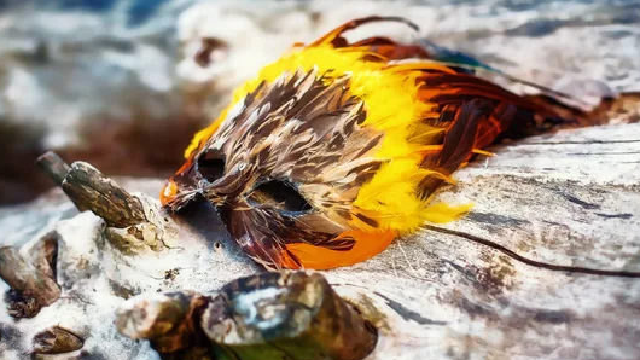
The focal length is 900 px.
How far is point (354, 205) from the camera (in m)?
0.609
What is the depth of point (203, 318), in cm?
54.1
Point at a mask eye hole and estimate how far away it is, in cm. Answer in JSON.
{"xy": [280, 196], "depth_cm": 63.9}
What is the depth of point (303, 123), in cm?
63.2
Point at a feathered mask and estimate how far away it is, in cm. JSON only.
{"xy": [345, 147], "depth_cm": 62.0}
